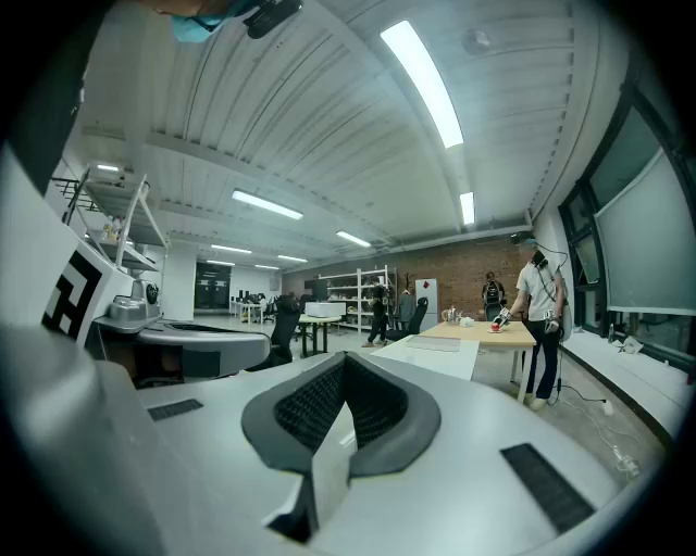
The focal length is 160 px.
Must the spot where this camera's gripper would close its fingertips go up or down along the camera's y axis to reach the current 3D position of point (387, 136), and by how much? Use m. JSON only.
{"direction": "up", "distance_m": 1.585}

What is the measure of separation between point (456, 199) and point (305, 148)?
2713 millimetres

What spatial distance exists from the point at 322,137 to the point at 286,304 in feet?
6.50

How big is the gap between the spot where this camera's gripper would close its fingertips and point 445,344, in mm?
1204

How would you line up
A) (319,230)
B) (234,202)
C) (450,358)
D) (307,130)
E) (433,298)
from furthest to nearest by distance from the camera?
(319,230), (433,298), (234,202), (307,130), (450,358)

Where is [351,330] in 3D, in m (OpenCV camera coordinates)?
(0.105, 1.832, 5.090)

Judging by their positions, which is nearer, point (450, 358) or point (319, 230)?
point (450, 358)

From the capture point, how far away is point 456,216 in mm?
2911

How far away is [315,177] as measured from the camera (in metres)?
2.22

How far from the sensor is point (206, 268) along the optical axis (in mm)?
4874

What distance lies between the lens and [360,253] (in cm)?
539.2

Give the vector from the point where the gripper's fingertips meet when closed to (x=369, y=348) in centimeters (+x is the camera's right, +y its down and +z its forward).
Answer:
(45.2, 155.7, 324.3)

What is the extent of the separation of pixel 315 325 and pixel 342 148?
8.570ft

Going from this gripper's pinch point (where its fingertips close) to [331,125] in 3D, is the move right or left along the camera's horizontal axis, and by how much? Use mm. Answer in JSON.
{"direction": "left", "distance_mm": 174}

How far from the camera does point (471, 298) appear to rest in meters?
3.51

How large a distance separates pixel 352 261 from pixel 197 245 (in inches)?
218.95

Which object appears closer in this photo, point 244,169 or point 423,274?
point 244,169

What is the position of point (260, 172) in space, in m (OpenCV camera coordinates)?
(-1.221, -1.411, 1.912)

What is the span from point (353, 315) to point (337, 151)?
4.64 meters

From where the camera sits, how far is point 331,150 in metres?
1.73

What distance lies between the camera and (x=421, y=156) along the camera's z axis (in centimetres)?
175.2

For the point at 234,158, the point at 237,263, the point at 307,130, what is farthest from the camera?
the point at 237,263

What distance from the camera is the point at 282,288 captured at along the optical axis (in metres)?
6.43

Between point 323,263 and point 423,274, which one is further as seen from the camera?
point 323,263

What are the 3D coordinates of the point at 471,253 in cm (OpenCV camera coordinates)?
(312.5, -50.9, 360.5)

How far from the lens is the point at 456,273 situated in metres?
3.83

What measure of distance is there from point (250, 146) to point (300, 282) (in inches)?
201.23
